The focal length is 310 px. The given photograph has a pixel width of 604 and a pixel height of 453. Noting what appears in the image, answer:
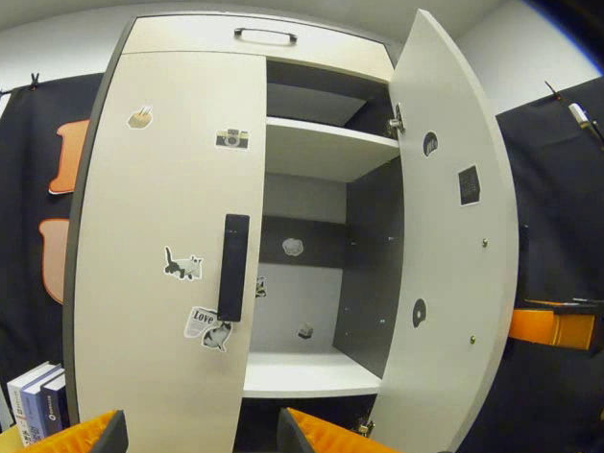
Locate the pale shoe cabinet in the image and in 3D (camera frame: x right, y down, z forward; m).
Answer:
(254, 35), at (-0.049, -0.412, 0.472)

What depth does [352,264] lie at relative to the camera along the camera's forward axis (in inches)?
27.41

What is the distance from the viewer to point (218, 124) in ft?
1.366

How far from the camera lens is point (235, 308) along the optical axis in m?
0.349

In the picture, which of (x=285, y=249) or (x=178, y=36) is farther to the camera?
(x=285, y=249)

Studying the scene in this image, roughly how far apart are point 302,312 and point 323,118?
1.725 feet

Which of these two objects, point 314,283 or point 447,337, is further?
point 314,283

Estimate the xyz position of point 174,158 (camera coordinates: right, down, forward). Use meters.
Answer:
(-0.169, -0.111, 0.389)

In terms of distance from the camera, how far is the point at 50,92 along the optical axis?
78.7 centimetres

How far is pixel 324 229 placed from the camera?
743 mm

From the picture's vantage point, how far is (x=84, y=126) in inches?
31.57

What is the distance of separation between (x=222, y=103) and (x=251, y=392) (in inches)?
19.64

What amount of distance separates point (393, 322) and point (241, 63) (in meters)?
0.551

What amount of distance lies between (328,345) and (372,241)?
321mm

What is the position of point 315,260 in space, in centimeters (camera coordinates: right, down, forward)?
(3.3, 9.0, 72.9)

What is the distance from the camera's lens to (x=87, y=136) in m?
0.356

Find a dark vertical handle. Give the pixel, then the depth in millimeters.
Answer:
(233, 267), 355 millimeters

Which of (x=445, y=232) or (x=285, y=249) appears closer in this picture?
(x=445, y=232)

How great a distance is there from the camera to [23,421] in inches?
10.24
